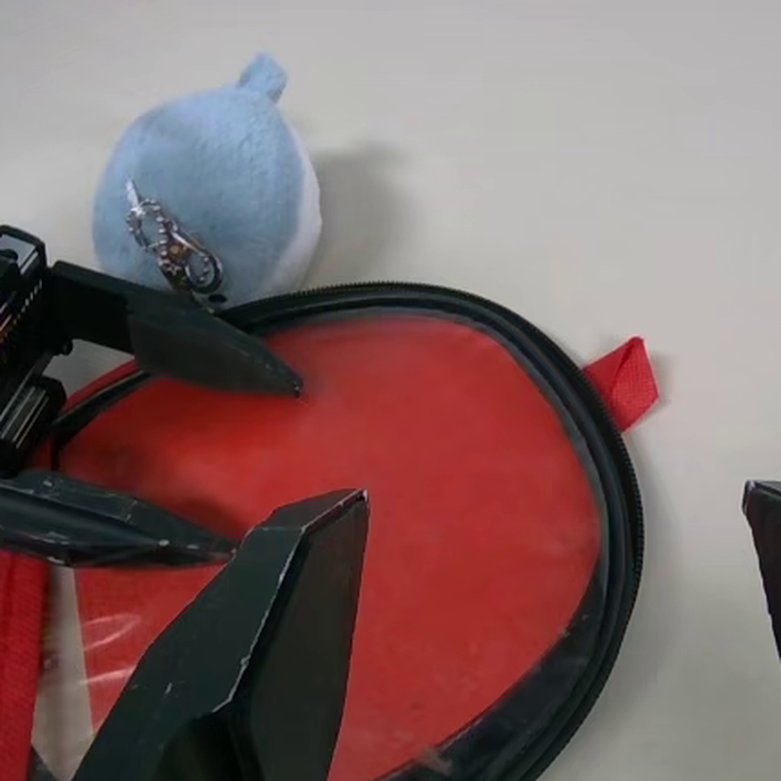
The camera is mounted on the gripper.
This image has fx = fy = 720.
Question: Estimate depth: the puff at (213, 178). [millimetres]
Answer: 211 mm.

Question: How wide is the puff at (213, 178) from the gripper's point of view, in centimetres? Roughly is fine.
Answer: It's about 7 cm across.

